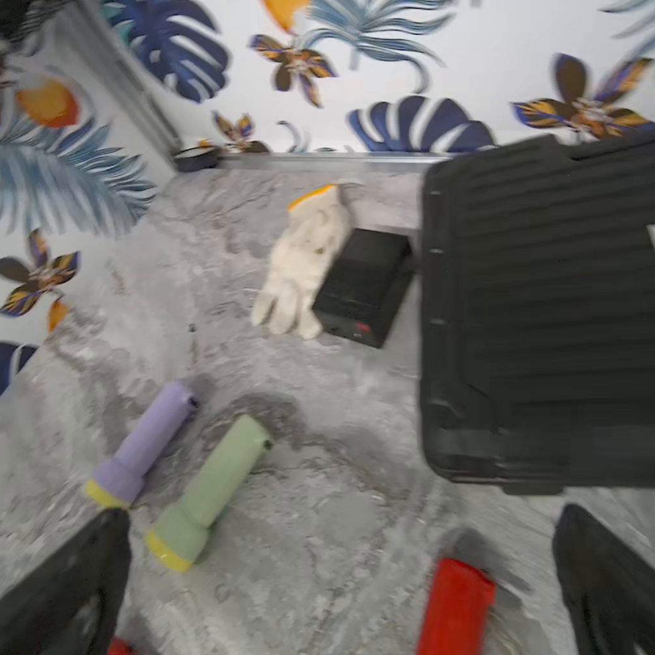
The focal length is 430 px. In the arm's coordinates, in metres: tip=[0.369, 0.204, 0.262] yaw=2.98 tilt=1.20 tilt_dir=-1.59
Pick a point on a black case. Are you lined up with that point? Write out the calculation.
Black case: at (603, 370)
Going straight down, the gripper lands at: (478, 632)
Error right in the picture ~ 0.103 m
Error up in the picture ~ 0.114 m
Picture right, in the arm's axes = (cos(yaw), sin(yaw)) = (cos(2.98), sin(2.98)) = (-0.987, 0.161)
Picture up, in the arm's axes = (-sin(yaw), cos(yaw)) = (-0.161, -0.987)
Move = error right * picture right + error up * picture up = 0.103 * (-0.987, 0.161) + 0.114 * (-0.161, -0.987) = (-0.120, -0.096) m
Target = tip + move = (0.369, 0.204) + (-0.120, -0.096) = (0.249, 0.108) m
Length of the move = sqrt((-0.120)**2 + (-0.096)**2) = 0.154 m
Lined up (within 0.02 m)? 0.154 >= 0.02, so no
